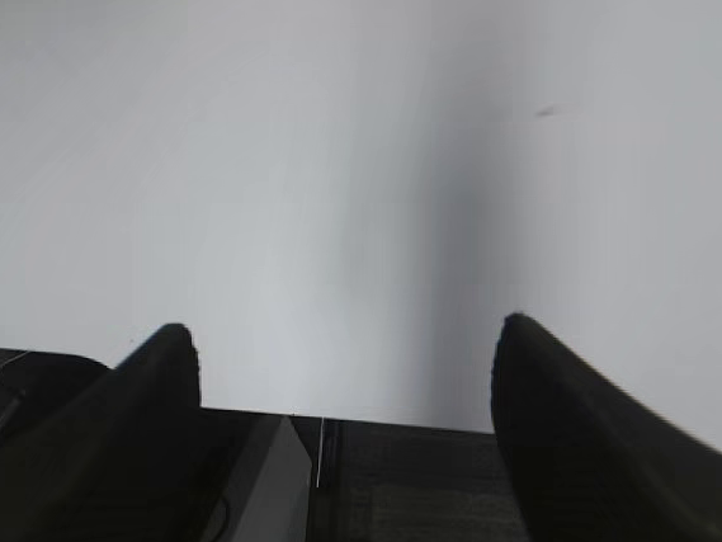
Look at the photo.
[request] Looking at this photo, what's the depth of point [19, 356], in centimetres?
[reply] That's 37.3 centimetres.
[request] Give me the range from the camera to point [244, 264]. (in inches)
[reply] Depth: 13.8 inches.
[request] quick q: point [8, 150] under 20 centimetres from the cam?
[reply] No.
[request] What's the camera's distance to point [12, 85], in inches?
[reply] Depth: 13.5 inches.
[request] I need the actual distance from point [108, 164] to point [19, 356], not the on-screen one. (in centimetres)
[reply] approx 12.8 centimetres
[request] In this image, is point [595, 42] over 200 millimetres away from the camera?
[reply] Yes.
